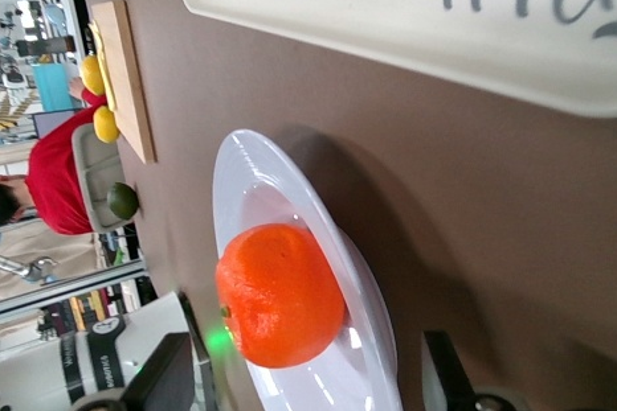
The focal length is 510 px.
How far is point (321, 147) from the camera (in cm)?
26.4
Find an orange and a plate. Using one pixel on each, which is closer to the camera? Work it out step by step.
Orange: at (277, 286), depth ≈ 23.7 cm
Plate: at (332, 407), depth ≈ 29.2 cm
Compare the depths: 23.7 < 29.2
Answer: orange
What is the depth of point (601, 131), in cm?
12.5
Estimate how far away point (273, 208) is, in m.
0.287
